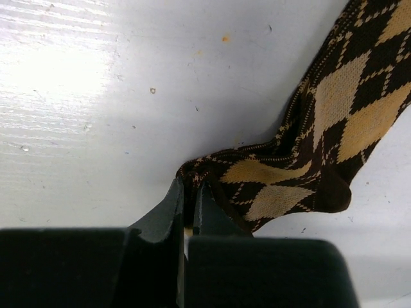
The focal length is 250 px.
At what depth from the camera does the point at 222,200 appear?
15.8 cm

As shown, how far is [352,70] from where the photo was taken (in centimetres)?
13.4

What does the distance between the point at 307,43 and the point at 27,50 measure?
0.13 metres

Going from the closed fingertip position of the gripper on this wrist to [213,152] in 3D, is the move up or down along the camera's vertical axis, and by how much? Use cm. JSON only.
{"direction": "up", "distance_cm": 2.0}

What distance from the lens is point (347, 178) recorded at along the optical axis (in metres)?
0.17

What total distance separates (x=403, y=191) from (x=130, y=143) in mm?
221

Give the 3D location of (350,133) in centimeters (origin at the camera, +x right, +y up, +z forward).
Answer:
(9.1, 1.4, 15.5)

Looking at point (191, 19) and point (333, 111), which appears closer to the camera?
point (191, 19)

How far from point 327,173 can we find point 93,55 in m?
0.16

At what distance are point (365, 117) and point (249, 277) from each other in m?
0.15

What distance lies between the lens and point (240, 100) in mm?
138

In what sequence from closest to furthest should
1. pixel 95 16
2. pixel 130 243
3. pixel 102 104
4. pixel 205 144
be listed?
pixel 130 243 < pixel 95 16 < pixel 102 104 < pixel 205 144

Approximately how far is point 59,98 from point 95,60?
27 mm

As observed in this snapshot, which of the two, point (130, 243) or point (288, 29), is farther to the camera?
point (288, 29)

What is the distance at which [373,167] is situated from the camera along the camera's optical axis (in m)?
0.18

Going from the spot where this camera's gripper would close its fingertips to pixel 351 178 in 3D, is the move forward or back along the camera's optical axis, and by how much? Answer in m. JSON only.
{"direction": "forward", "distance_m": 0.027}

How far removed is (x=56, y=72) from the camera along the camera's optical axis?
11.5 centimetres

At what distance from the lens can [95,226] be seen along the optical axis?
0.562 ft

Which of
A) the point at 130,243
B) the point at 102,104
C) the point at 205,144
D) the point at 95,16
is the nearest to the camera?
the point at 130,243

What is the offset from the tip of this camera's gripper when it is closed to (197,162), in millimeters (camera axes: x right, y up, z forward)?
(2, 13, 4)

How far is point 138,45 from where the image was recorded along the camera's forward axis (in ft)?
0.38

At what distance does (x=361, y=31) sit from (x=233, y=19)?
6.6cm

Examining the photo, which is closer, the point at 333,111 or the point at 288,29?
the point at 288,29

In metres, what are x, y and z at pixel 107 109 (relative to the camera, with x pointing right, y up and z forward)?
(-0.050, 0.024, 0.128)

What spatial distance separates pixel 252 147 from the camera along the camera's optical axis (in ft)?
0.51

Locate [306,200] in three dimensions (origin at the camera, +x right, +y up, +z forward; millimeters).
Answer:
(72, -31, 177)

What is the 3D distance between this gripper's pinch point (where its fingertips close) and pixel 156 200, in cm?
3.4
